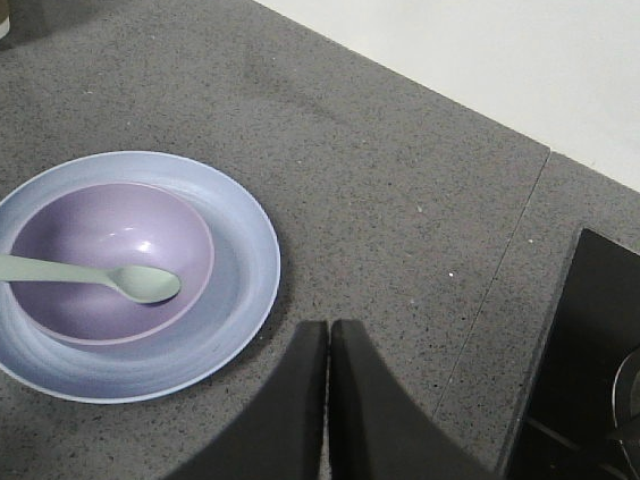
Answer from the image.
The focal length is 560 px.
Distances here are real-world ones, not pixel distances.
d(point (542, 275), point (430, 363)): 155 millimeters.
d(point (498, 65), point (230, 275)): 375 millimeters.
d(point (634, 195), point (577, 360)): 249 millimeters.
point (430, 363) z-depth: 438 millimeters.
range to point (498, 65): 600 millimeters.
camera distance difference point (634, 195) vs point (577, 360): 150 millimeters.
